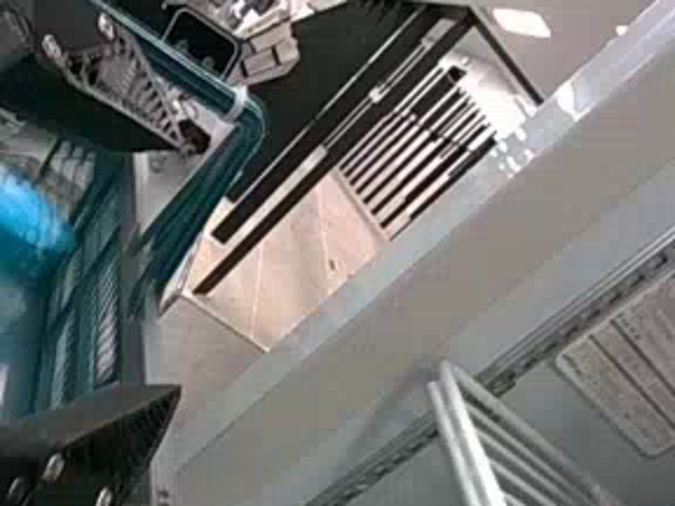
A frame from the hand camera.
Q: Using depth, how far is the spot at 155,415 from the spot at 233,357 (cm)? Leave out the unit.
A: 99.5
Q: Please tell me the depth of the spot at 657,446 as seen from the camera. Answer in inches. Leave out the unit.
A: 12.9
